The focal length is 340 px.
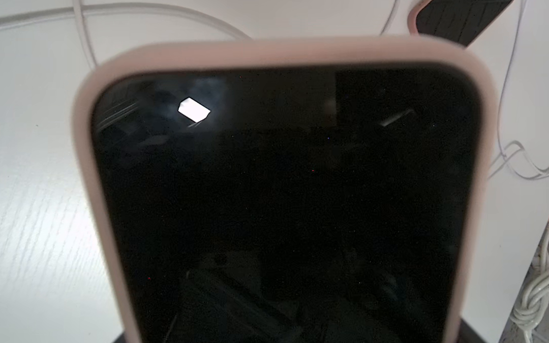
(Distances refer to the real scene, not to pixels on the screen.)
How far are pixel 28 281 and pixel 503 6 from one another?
51.3cm

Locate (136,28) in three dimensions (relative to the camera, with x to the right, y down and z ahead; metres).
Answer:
(-0.096, -0.095, 0.238)

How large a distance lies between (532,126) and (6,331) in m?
0.612

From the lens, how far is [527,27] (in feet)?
1.298

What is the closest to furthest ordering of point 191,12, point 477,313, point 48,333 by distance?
1. point 191,12
2. point 48,333
3. point 477,313

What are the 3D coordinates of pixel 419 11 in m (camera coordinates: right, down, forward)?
(0.145, -0.150, 0.316)

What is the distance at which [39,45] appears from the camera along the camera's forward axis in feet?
0.727

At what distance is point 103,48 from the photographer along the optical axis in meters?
0.235

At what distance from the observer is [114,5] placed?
22.9 cm

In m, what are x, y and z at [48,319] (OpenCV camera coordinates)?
(-0.167, 0.101, 0.283)

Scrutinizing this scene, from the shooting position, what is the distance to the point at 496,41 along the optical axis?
38.1 cm

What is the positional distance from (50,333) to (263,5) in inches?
11.27

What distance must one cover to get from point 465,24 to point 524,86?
0.526 ft

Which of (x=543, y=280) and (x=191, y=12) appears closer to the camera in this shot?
(x=191, y=12)

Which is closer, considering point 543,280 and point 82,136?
point 82,136

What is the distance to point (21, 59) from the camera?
22.1 cm

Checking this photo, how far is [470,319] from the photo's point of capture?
1.738 feet

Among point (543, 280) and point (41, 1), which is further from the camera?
point (543, 280)

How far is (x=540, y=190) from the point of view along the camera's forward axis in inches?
20.16

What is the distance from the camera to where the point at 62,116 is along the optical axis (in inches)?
9.46

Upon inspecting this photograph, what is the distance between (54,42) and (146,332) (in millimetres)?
214

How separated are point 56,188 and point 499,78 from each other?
479 millimetres

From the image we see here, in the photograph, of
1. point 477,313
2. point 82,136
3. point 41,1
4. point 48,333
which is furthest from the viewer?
point 477,313
